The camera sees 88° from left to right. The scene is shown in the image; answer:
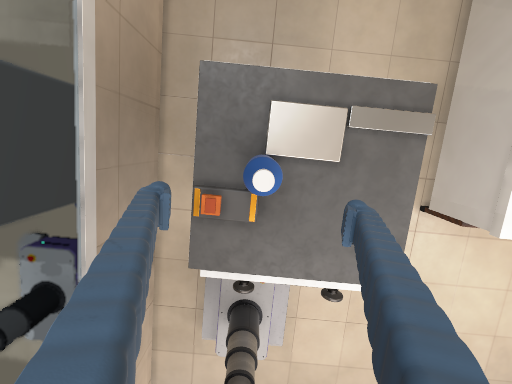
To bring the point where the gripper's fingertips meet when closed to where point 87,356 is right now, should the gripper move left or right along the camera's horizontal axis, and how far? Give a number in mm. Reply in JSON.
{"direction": "left", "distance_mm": 42}

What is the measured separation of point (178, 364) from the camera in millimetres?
1808

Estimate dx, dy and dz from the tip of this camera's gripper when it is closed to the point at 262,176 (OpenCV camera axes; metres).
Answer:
(0.011, -0.050, 0.193)

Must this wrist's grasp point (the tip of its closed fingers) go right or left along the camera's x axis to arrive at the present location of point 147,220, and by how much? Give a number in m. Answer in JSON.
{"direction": "left", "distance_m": 0.073}

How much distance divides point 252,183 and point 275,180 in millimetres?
47

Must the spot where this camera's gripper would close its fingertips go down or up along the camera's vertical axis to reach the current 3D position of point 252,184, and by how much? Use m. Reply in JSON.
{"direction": "up", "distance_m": 0.037}

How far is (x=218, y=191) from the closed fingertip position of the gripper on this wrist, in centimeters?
41.3

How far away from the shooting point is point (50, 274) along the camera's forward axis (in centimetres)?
72.4

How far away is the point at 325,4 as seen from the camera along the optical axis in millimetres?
1430

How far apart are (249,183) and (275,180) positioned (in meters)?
0.054

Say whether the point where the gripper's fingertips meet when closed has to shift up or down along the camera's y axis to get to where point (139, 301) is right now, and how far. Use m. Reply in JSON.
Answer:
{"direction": "down", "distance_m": 0.019}

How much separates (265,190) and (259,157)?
0.303 feet

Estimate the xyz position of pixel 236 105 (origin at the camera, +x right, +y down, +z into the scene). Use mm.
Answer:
(-50, -224, 686)

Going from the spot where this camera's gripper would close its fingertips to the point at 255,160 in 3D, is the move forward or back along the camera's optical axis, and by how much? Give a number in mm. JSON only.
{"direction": "forward", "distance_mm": 251}

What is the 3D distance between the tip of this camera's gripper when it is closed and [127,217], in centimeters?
15.2

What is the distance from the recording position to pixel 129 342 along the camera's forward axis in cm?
7.7

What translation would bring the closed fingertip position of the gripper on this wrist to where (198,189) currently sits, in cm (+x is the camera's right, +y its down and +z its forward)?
(-15.3, -2.8, 39.6)

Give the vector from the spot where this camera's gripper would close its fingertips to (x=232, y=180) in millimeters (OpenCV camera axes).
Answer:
(-65, -52, 417)

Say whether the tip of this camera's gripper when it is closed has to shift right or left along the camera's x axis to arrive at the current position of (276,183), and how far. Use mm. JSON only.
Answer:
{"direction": "right", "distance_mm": 41}

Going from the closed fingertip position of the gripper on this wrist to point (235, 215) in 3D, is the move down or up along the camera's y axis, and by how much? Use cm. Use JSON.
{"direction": "down", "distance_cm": 4.2}
